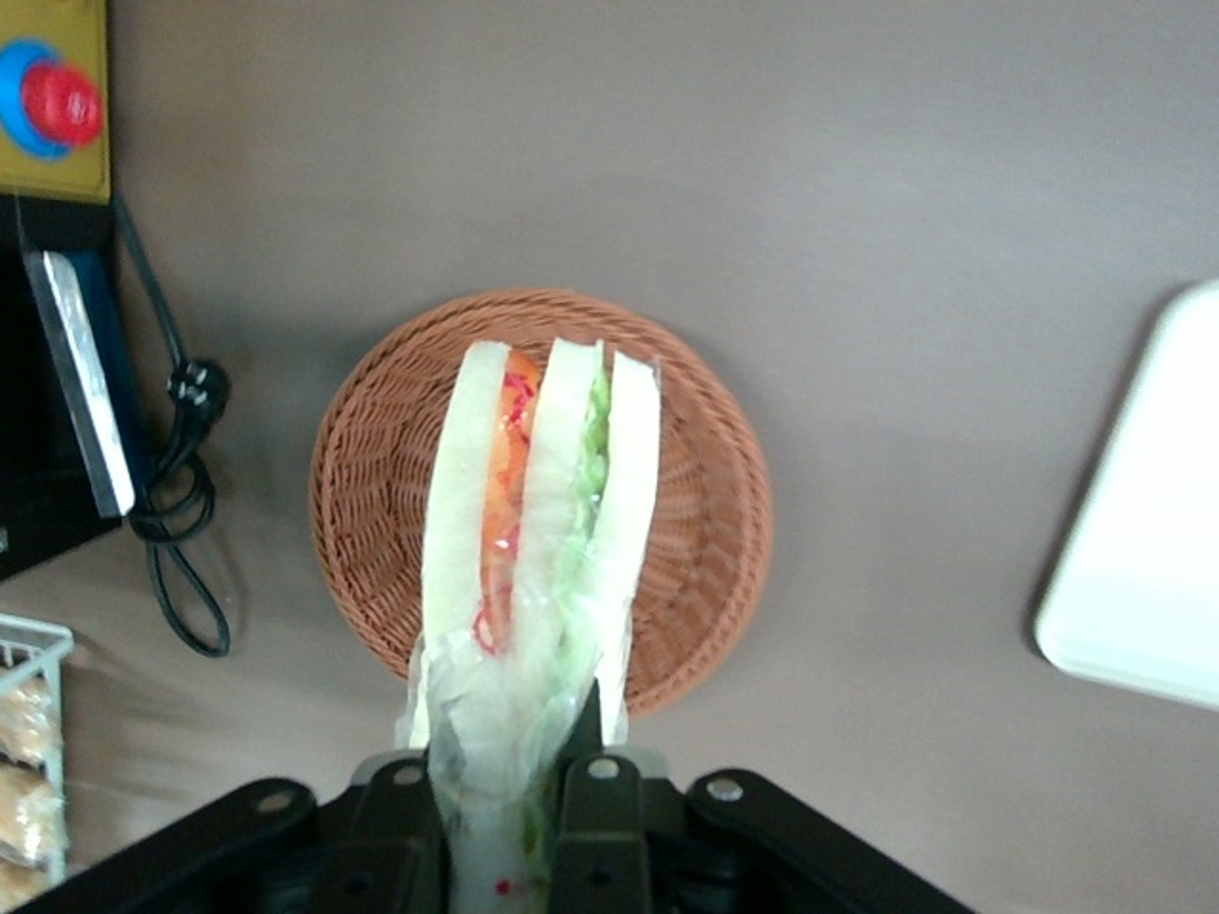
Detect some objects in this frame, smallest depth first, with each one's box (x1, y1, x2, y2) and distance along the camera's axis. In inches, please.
1. red emergency stop button: [21, 61, 103, 147], 16.5 in
2. brown wicker basket: [310, 289, 771, 714], 19.2 in
3. black power cable: [114, 192, 230, 657], 19.6 in
4. white wire basket: [0, 613, 74, 885], 22.8 in

